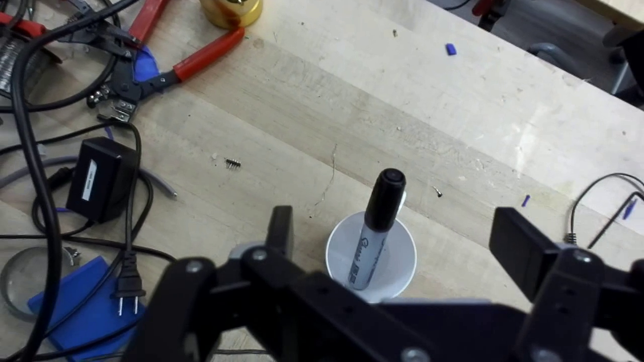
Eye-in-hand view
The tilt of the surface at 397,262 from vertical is 44°.
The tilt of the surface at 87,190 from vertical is 67°.
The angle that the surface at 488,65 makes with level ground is 0°.
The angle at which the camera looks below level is 80°.
